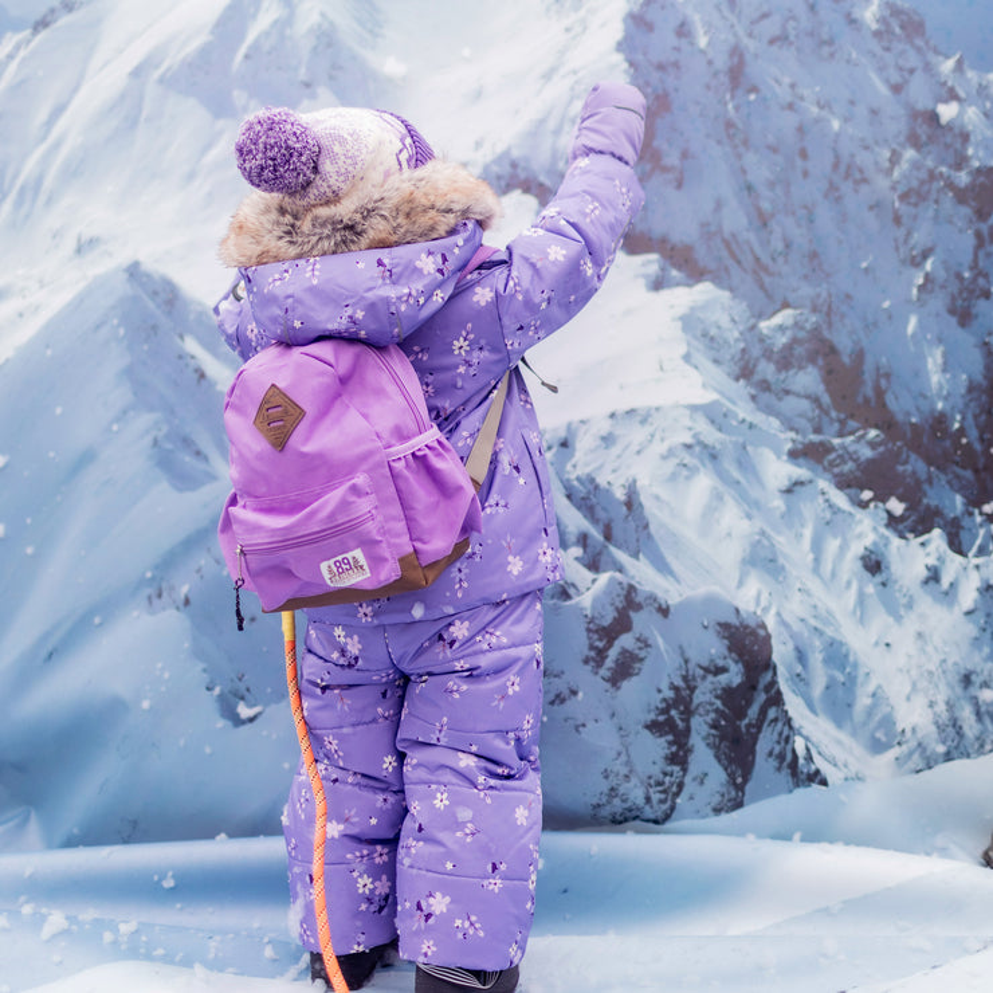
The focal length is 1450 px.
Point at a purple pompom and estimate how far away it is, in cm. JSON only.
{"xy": [277, 152], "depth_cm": 156.0}
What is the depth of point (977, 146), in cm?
217.0
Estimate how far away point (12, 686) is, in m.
2.117
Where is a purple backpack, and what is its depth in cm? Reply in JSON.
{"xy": [340, 478], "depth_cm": 158.5}
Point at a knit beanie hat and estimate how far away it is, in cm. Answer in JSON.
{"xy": [326, 152], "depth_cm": 159.8}
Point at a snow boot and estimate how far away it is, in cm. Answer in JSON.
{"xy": [463, 980], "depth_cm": 171.3}
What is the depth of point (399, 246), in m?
1.586
